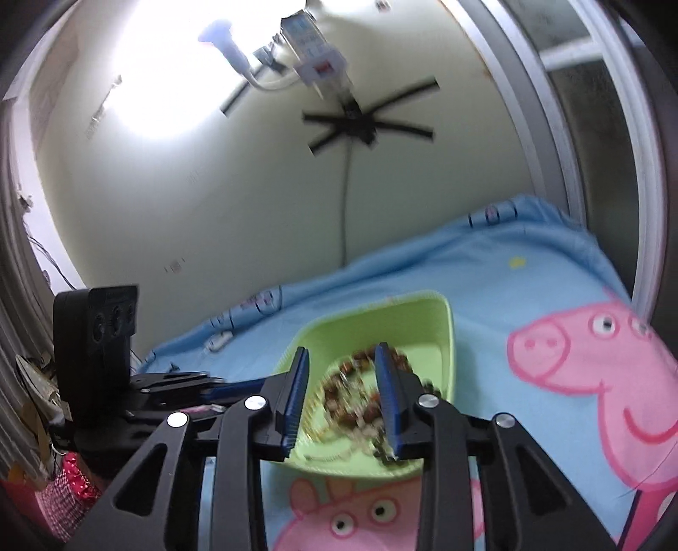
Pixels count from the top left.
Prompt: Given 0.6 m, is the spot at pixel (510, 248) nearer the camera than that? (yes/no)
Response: yes

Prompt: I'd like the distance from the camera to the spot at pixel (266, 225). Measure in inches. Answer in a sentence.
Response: Along the camera's viewing axis, the spot at pixel (266, 225) is 17.8 in out.

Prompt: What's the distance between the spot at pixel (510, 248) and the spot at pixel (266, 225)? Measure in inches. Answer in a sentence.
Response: A string stretched from the spot at pixel (510, 248) to the spot at pixel (266, 225) would measure 16.0 in.

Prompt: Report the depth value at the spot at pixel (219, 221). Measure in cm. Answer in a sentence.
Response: The camera sees the spot at pixel (219, 221) at a depth of 45.8 cm.

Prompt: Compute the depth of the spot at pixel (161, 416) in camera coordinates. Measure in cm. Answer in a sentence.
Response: The distance from the camera to the spot at pixel (161, 416) is 11.3 cm.

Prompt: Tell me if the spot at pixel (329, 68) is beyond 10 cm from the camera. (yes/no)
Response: yes

